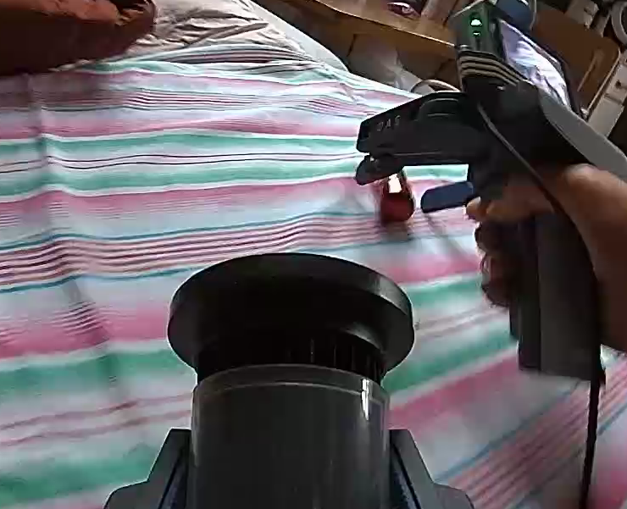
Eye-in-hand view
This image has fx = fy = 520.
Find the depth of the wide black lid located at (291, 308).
Around 0.091 meters.

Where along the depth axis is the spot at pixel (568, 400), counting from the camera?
Around 0.273 meters.

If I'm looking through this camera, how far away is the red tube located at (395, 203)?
Around 0.364 meters.

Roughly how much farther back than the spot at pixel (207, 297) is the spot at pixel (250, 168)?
Around 0.265 meters.

